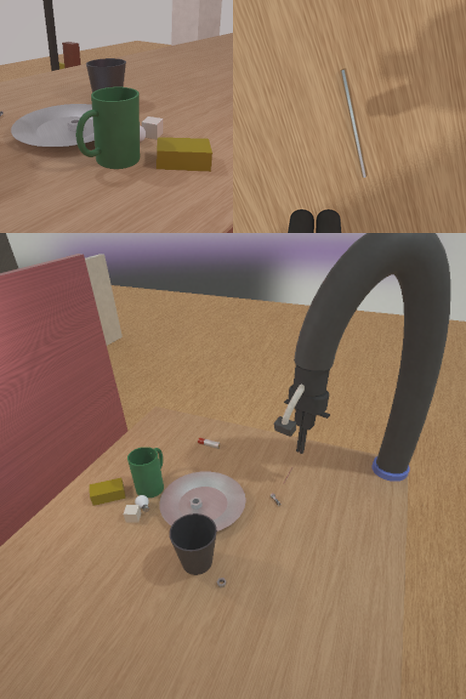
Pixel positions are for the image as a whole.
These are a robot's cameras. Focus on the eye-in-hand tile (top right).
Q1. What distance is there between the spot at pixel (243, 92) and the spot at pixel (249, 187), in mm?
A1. Approximately 66mm

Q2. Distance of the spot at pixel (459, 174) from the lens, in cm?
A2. Approximately 22cm

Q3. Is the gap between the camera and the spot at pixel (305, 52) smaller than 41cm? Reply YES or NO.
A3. YES

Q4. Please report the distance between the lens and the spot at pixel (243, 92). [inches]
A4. Approximately 8in

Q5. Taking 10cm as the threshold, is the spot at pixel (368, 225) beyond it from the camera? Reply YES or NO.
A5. YES

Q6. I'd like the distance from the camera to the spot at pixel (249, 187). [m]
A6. Approximately 0.21m

